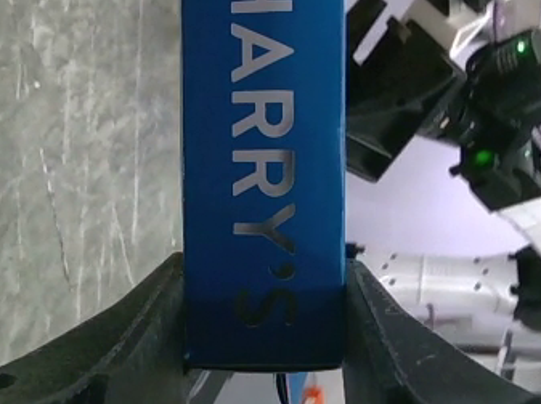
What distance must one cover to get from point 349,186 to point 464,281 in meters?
0.380

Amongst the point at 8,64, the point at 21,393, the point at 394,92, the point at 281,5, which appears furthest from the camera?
the point at 394,92

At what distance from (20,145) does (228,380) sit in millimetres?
456

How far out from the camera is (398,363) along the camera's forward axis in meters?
0.084

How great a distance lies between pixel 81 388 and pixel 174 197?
0.566 meters

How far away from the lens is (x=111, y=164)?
1.701 ft

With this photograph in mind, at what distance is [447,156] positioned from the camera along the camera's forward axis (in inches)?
40.17

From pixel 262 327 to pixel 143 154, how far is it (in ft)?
1.515

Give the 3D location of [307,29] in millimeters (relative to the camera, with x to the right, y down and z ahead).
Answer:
(8, -35, 127)

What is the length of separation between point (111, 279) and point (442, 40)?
1.046 ft

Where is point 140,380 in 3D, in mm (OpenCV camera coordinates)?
(-18, 25, 89)

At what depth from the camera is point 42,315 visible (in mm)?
433

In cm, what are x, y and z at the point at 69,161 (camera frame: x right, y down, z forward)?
(-14.6, -3.0, 46.4)

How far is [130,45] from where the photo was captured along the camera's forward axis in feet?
1.809

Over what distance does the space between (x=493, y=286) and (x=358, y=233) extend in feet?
1.324

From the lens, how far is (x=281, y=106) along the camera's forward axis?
12.8cm

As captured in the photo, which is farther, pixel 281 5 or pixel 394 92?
pixel 394 92

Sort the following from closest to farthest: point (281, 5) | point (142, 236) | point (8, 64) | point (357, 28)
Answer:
point (281, 5) → point (8, 64) → point (357, 28) → point (142, 236)

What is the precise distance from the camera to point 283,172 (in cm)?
12.9

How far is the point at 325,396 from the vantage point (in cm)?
123.2

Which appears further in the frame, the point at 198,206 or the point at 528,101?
the point at 528,101

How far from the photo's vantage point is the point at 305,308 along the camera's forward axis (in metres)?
0.130

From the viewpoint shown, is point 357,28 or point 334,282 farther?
point 357,28
